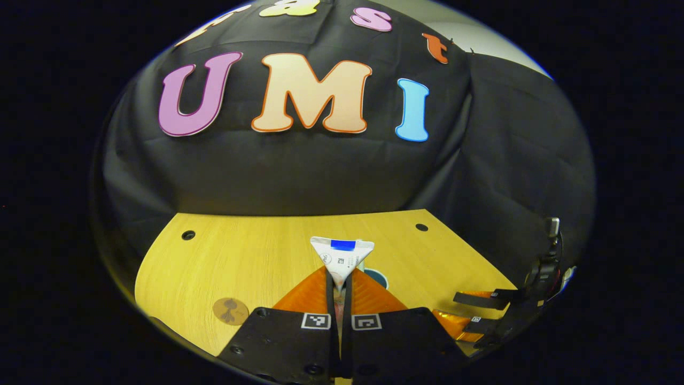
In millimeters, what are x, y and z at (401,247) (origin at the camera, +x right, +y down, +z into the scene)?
(194, 197, 518)

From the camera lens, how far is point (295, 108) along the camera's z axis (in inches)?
16.44

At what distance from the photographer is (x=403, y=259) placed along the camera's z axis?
467mm

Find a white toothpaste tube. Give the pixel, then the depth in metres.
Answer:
(342, 255), 0.127 metres

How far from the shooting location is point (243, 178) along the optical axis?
1.552 feet

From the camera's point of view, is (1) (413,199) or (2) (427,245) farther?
(1) (413,199)

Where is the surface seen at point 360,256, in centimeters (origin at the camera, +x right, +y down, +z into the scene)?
(1.4, 5.4, 12.5)

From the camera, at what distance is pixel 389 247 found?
0.511 meters

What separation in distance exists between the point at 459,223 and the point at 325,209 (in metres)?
0.664

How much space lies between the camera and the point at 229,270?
0.980 feet

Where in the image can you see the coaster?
(230, 310)

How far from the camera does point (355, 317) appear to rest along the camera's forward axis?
0.215 feet

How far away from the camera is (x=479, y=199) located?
1.969 feet

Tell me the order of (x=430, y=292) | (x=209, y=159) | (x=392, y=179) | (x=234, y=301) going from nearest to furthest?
(x=234, y=301) → (x=430, y=292) → (x=209, y=159) → (x=392, y=179)

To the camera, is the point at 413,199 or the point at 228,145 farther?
the point at 413,199

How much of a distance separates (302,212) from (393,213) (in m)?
0.391

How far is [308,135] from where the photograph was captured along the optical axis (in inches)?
18.60

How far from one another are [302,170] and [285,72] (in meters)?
0.356

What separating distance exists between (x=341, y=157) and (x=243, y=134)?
32.0 cm
